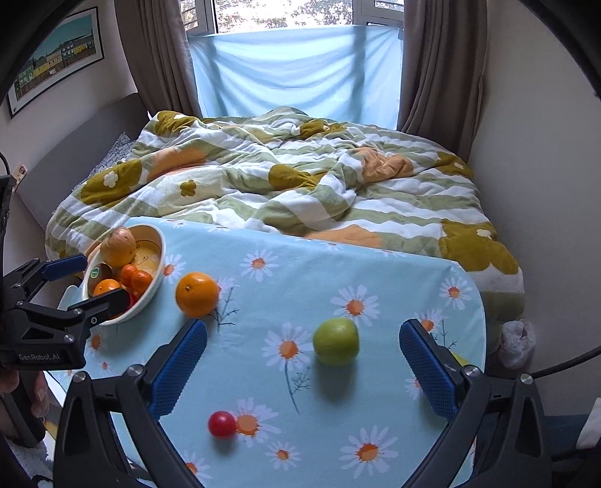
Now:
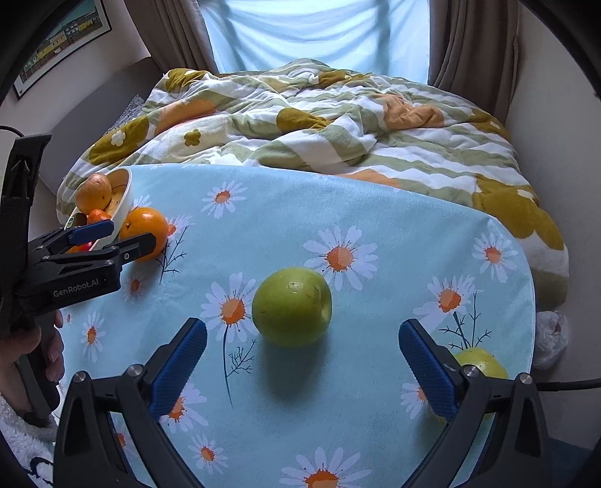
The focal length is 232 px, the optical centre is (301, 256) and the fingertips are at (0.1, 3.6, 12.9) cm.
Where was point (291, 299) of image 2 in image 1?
[344, 337]
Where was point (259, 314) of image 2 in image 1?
[324, 348]
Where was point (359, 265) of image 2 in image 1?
[368, 311]
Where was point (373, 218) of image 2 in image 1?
[373, 277]
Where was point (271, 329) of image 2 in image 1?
[331, 356]
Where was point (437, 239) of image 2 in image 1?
[416, 287]
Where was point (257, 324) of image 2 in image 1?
[314, 355]
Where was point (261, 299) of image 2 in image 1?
[324, 339]
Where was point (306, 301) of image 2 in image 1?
[352, 338]
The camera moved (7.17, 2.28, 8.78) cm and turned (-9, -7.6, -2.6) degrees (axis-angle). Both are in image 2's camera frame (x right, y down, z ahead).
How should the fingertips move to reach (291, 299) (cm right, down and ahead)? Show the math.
Same point in image 1: (344, 337)
Lens distortion: small
Corrected for the turn = (344, 337) rotated by (9, 7.6, 2.6) degrees = (371, 302)
Disparity in x = 371 − 291 = 80 px
Pixels from centre = 371 − 301 = 70 px
Depth = (focal length × move right − pixels from centre × move ahead) / disparity = (232 × 7.17 − 70 × 8.78) / 80 = (1663.44 − 614.6) / 80 = 1048.84 / 80 = 13.1 cm
Right of the camera = (x − centre x) × depth / focal length = (291 − 301) × 13.1 / 232 = -0.6 cm
Down from the camera = (y − centre y) × depth / focal length = (299 − 256) × 13.1 / 232 = 2.4 cm
From the fingertips = (right, down, depth) − fingertips = (-0.6, 2.4, 13.1) − (0.1, 3.6, 12.9) = (-0.7, -1.2, 0.2) cm
If I closed now, would that point be between the fingertips? maybe
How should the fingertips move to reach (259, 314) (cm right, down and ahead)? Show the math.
Same point in image 1: (324, 348)
Lens distortion: small
Corrected for the turn = (324, 348) rotated by (9, 7.6, 2.6) degrees = (351, 311)
Disparity in x = 351 − 259 = 92 px
Pixels from centre = 351 − 301 = 50 px
Depth = (focal length × move right − pixels from centre × move ahead) / disparity = (232 × 7.17 − 50 × 8.78) / 92 = (1663.44 − 439) / 92 = 1224.44 / 92 = 13.3 cm
Right of the camera = (x − centre x) × depth / focal length = (259 − 301) × 13.3 / 232 = -2.4 cm
Down from the camera = (y − centre y) × depth / focal length = (314 − 256) × 13.3 / 232 = 3.3 cm
From the fingertips = (right, down, depth) − fingertips = (-2.4, 3.3, 13.3) − (0.1, 3.6, 12.9) = (-2.5, -0.3, 0.4) cm
If I closed now, would that point be between the fingertips? maybe
